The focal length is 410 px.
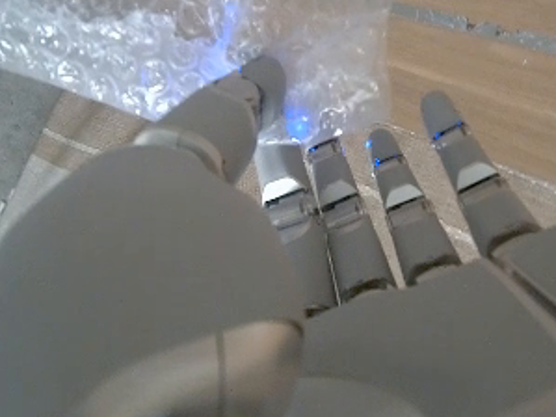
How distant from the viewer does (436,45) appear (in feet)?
1.226

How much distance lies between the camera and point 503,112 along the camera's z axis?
0.413 m

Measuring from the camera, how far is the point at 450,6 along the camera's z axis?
0.317 metres

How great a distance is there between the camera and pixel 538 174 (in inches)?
19.42

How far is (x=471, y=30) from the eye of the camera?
32.9 cm

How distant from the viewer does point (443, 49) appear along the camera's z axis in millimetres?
373

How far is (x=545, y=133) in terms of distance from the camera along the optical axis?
403mm
